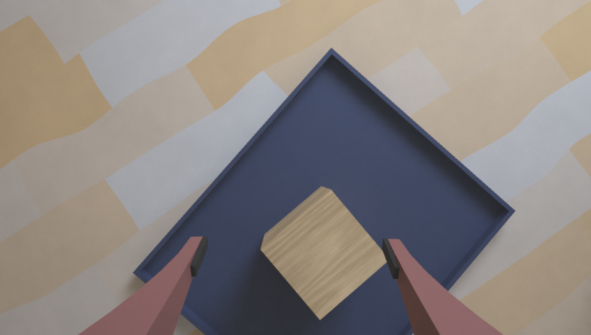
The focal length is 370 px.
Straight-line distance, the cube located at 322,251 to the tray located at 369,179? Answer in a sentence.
The straight-line distance between the cube located at 322,251 and the tray located at 369,179 is 0.077m.
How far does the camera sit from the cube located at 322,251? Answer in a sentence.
The cube located at 322,251 sits 0.207m from the camera.
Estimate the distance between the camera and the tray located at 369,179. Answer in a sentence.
The range from the camera to the tray located at 369,179 is 0.262m.
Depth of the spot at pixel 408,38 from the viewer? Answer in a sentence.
From where the picture was taken, the spot at pixel 408,38 is about 0.268m away.
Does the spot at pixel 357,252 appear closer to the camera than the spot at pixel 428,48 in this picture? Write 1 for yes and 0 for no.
1
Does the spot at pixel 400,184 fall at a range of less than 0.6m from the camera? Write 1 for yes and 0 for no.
1
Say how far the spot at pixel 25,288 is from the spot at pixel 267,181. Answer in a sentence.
The estimated distance from the spot at pixel 267,181 to the spot at pixel 25,288 is 0.183m.
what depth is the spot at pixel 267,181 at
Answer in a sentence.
The camera sees the spot at pixel 267,181 at a depth of 0.259m.
